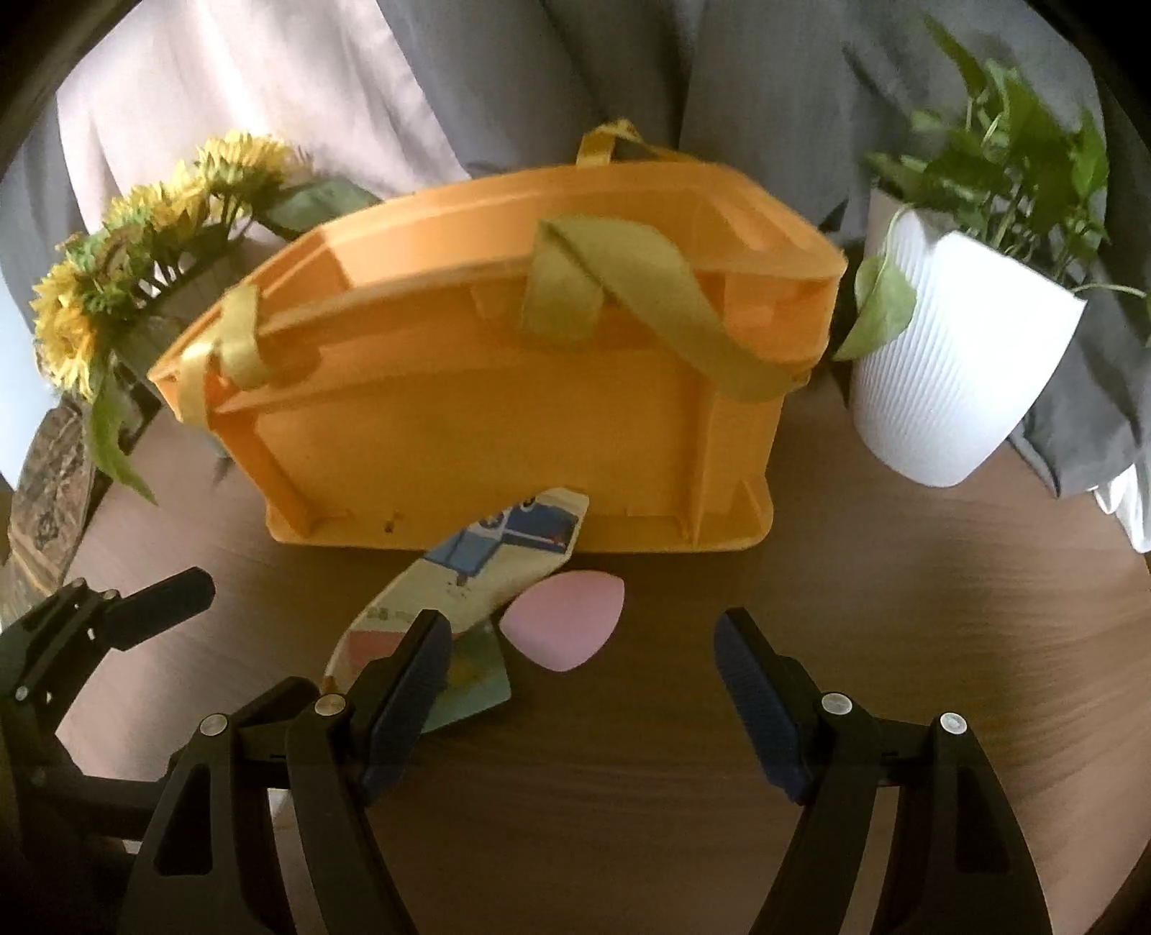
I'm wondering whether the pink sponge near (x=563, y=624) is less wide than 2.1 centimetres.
No

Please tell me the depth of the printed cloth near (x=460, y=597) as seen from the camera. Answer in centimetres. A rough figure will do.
16 centimetres

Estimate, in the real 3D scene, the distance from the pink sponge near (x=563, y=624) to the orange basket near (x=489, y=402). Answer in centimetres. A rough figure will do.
8 centimetres

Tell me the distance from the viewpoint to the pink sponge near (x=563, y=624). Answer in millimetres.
160 millimetres

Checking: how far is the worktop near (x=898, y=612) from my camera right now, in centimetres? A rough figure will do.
17 centimetres

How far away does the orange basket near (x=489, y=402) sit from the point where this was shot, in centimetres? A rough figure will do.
15 centimetres

